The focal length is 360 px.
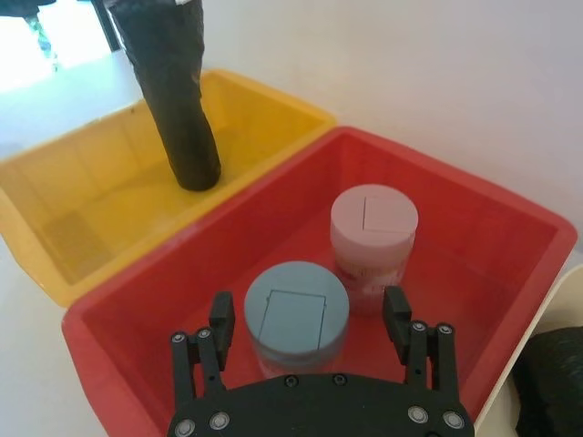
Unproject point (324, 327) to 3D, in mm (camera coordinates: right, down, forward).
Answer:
(15, 49, 161)

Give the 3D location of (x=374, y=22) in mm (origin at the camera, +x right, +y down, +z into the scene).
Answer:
(74, -175, 320)

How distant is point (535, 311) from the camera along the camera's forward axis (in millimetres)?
173

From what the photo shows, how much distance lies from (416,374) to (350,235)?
0.086 metres

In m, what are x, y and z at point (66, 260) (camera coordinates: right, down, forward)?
(-0.189, 0.036, 0.300)

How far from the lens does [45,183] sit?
31.4cm

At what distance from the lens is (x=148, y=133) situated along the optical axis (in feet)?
1.192

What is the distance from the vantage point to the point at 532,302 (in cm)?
17.7

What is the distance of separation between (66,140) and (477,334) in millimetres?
359

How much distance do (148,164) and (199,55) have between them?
14.5 centimetres

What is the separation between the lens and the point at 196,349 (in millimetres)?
144

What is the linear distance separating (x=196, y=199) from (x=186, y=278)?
12.6 centimetres

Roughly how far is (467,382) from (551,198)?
0.217 m

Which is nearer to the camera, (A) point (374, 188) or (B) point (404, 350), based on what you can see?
(B) point (404, 350)

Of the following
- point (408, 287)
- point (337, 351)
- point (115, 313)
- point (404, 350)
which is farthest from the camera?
point (408, 287)

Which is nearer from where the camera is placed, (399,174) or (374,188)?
(374,188)

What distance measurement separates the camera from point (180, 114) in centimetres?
29.4

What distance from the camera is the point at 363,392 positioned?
0.106 meters

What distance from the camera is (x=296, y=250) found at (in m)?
0.296

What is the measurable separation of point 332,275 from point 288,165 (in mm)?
112

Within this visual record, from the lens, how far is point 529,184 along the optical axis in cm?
30.1

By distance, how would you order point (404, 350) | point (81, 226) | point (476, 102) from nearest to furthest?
point (404, 350) → point (476, 102) → point (81, 226)

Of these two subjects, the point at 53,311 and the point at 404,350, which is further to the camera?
the point at 53,311
